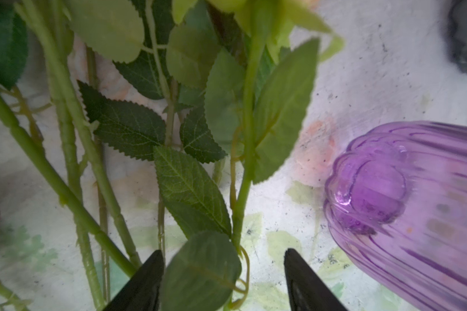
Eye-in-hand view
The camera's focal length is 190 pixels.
Counting only the direction the gripper points, the rose-tinted vase is ahead of the jaw tips by 0.03 m.
The gripper's vertical error to the rose-tinted vase, expressed in its own frame, is 0.04 m up.
Seen from the wrist camera, the rose-tinted vase is offset from the fingertips by 0.10 m right.
